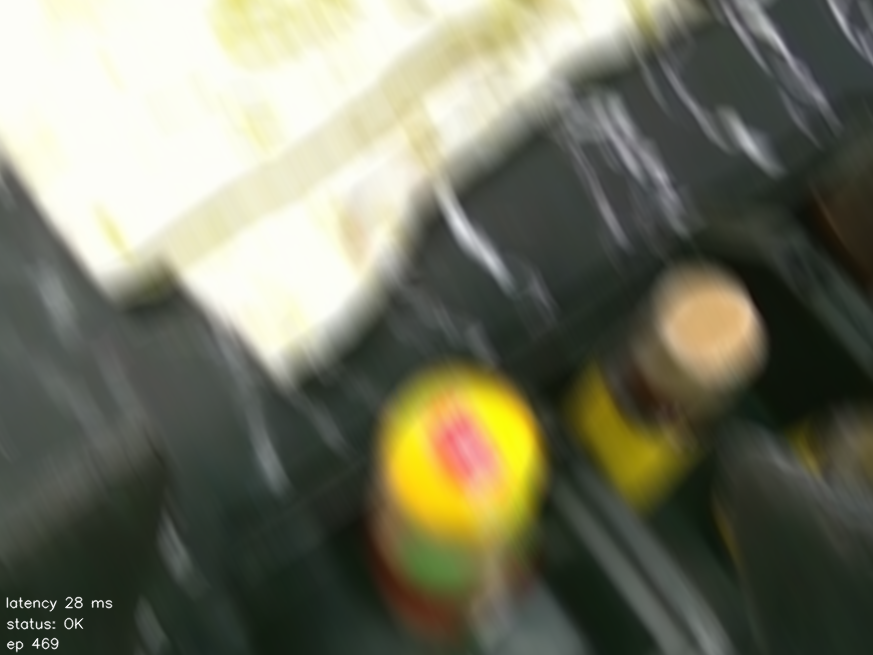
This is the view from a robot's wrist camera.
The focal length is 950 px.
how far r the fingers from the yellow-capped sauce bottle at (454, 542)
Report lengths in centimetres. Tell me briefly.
The separation between the fingertips and the yellow-capped sauce bottle at (454, 542) measures 6.3 centimeters.

